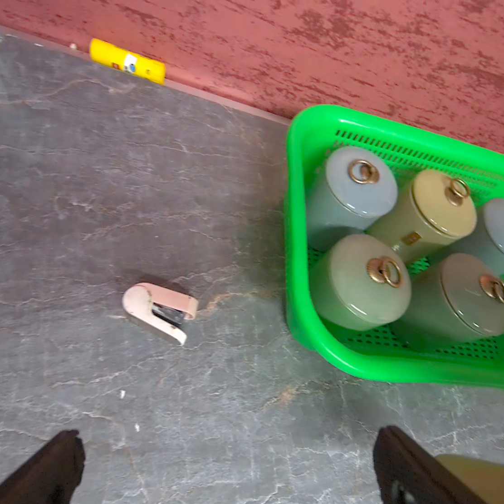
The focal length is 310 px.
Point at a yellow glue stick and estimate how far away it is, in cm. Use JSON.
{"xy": [106, 53], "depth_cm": 41.0}
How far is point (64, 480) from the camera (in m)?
0.086
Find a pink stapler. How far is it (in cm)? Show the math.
Position in the image: (160, 307)
Endpoints: (123, 296), (184, 320)
Apparent size = √((184 − 123)² + (320 − 296)²) = 66 px
True size ≈ 5.8 cm
Depth = focal length × true size / apparent size = 310 × 5.8 / 66 = 27.2 cm
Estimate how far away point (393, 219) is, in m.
0.354
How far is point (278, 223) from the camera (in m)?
0.378
